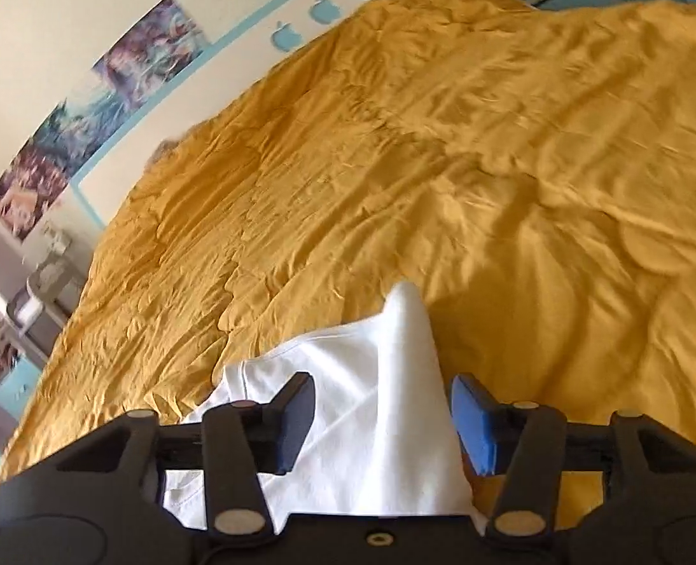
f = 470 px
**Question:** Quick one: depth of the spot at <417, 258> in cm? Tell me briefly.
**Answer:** Somewhere near 37.6 cm.

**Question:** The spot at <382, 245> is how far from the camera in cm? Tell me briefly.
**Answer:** 41.0 cm, roughly.

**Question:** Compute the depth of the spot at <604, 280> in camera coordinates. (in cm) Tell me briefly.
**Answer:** Roughly 22.3 cm from the viewpoint.

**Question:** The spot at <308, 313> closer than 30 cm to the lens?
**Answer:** no

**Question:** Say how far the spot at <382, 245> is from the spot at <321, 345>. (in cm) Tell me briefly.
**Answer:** Somewhere around 10.9 cm.

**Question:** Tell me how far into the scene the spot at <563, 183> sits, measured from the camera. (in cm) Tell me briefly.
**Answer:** That's 31.5 cm.

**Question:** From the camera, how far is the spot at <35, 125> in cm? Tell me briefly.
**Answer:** Roughly 160.7 cm from the viewpoint.

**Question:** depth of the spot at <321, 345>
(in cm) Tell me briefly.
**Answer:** That's 35.5 cm.

